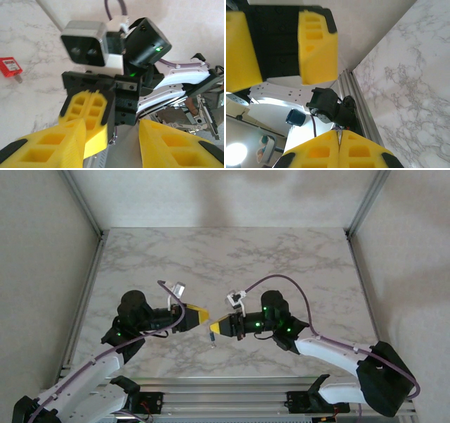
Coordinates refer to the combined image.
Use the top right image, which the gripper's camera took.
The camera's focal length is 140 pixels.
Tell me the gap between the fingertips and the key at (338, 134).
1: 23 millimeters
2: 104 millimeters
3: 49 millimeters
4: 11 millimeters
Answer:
4
